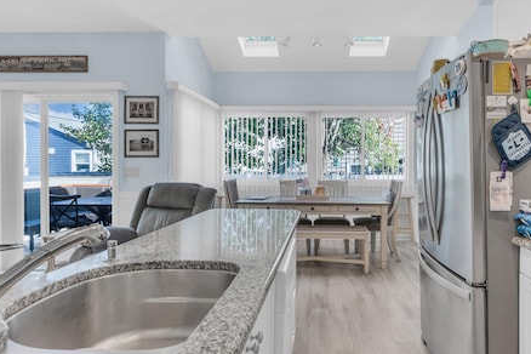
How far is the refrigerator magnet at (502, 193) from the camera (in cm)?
172.1
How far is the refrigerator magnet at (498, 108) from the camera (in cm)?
172.8
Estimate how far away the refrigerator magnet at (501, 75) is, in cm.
172.8
